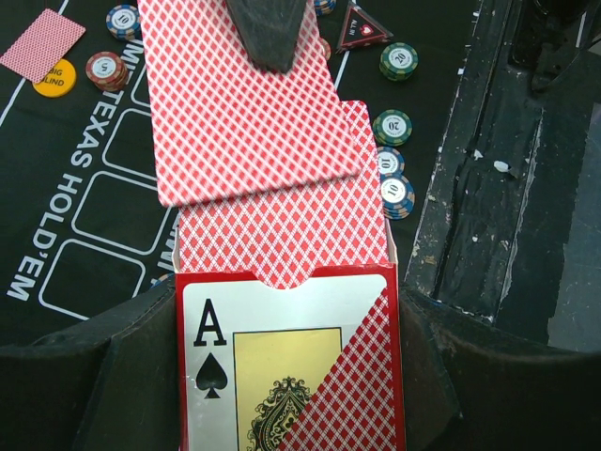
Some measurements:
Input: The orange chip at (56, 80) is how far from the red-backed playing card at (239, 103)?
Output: 40.6cm.
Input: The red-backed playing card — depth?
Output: 12.3cm.
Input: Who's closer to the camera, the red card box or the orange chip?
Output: The red card box.
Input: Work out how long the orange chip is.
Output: 4.8cm.
